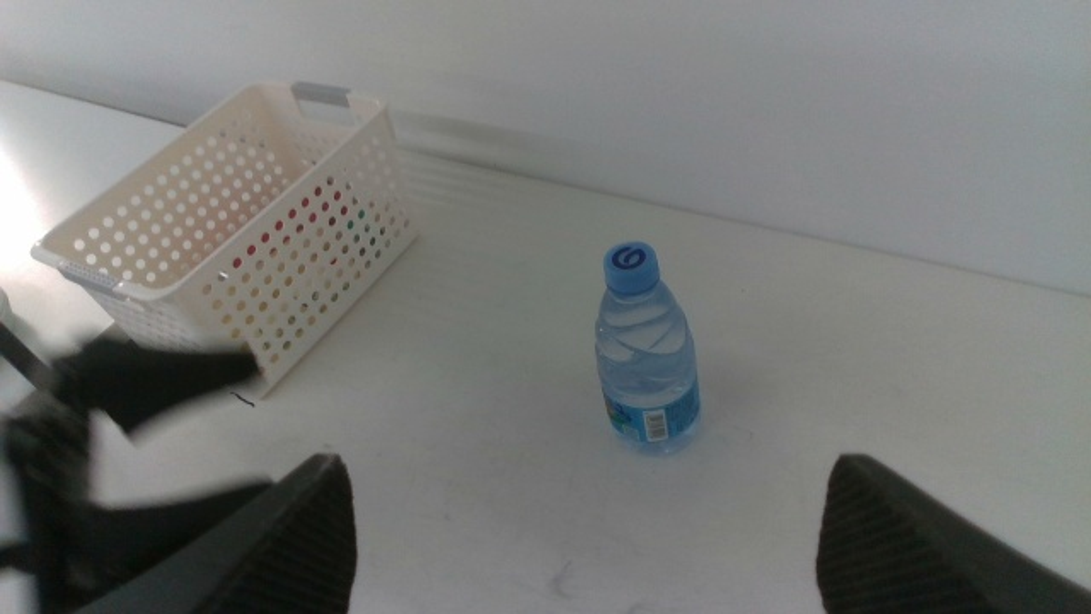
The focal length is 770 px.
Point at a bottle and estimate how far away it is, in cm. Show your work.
Position in the image: (645, 355)
Edge pixels: (598, 353), (693, 343)
Apparent span = √((693 - 598)² + (353 - 343)²) = 96 px
True span ≈ 6.0 cm
Depth = focal length · true span / apparent span = 770 · 6.0 / 96 = 48.1 cm
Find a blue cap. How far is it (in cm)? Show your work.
Position in the image: (631, 263)
Edge pixels: (604, 268), (658, 268)
Apparent span = 658 - 604 = 54 px
True span ≈ 3.1 cm
Depth = focal length · true span / apparent span = 770 · 3.1 / 54 = 44.2 cm
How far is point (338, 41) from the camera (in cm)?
82.2
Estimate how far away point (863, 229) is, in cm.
63.6
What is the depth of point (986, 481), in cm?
48.3
